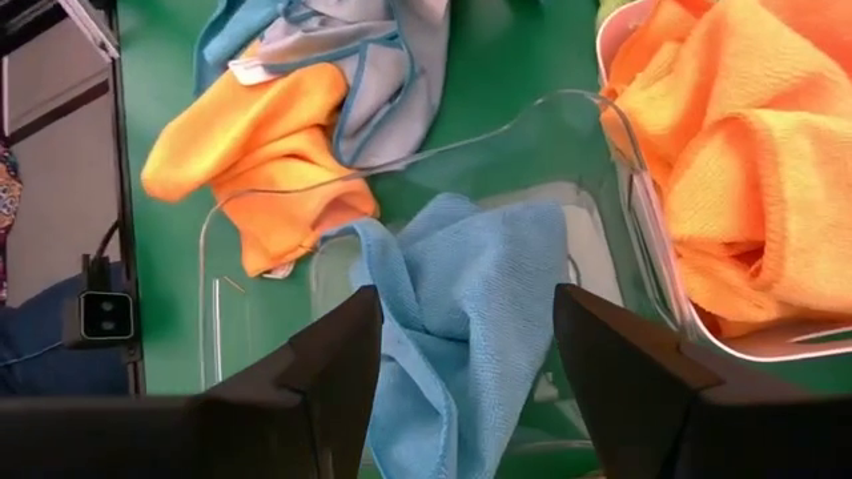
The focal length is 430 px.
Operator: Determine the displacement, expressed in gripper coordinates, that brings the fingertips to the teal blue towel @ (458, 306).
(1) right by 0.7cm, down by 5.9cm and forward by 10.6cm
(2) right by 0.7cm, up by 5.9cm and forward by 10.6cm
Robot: 1
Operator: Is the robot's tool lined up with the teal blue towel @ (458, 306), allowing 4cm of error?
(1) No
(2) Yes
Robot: 1
